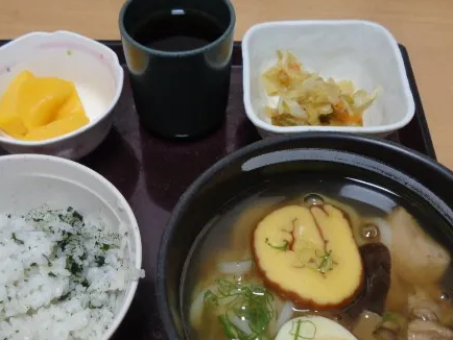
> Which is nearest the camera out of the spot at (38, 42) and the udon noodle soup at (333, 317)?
the udon noodle soup at (333, 317)
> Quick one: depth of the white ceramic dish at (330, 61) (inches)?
15.9 in
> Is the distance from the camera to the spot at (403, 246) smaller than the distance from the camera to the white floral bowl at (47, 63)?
yes
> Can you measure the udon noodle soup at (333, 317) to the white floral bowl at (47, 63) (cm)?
21.9 cm
